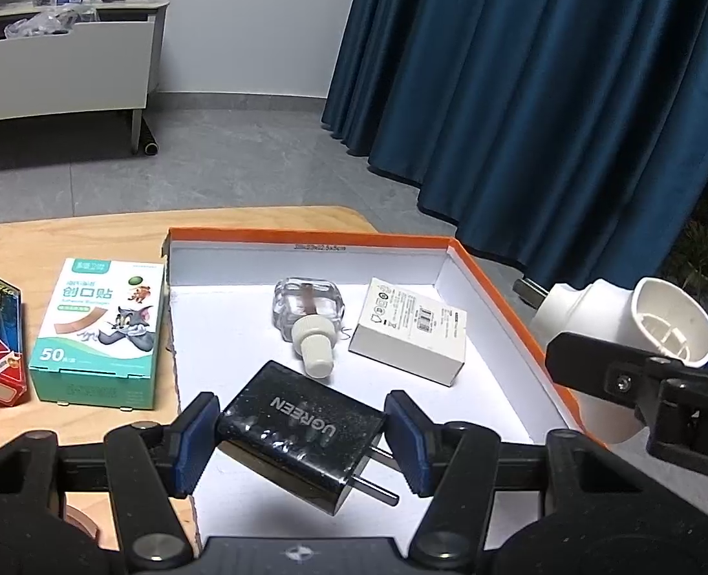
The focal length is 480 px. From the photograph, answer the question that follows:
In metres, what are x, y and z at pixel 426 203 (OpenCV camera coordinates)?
(0.215, -0.247, 1.402)

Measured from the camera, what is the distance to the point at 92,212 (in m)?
0.990

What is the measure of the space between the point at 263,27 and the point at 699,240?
1.873 metres

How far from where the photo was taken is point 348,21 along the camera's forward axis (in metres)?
1.532

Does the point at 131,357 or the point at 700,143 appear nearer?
the point at 131,357

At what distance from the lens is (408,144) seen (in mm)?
1472

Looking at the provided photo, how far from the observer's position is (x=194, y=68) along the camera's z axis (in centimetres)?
150.4

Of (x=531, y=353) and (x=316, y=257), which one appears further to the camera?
(x=316, y=257)

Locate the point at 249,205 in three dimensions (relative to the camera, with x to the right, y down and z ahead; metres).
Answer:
(-0.263, -0.208, 1.193)

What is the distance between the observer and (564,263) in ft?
3.621

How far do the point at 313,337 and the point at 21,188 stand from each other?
1.096 metres

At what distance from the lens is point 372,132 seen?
1591 millimetres

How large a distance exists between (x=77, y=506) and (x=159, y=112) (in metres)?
1.599

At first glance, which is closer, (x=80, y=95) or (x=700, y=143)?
(x=700, y=143)

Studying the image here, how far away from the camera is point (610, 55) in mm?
893

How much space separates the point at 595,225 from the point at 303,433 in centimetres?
108.1

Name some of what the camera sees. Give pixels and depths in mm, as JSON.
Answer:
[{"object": "black UGREEN charger", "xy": [292, 427], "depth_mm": 133}, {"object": "small white box", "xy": [408, 333], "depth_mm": 314}, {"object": "white cap", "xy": [314, 347], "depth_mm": 286}, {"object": "green plaster box", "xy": [98, 333], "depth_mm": 238}, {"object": "orange-rimmed white tray", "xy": [305, 240], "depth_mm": 343}]

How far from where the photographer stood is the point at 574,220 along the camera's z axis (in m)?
1.039
